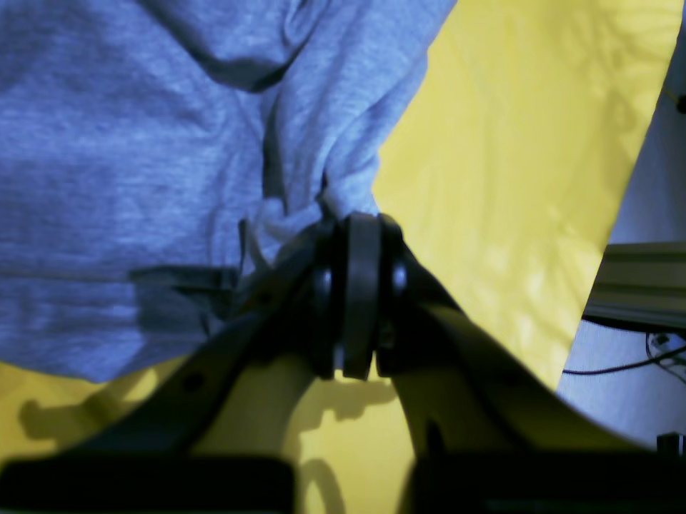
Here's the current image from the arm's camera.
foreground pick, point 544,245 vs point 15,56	Point 15,56
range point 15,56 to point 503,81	26 cm
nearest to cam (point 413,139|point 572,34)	Point 413,139
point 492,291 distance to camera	25 cm
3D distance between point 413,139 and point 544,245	13 cm
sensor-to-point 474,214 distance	25 cm
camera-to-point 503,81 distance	26 cm
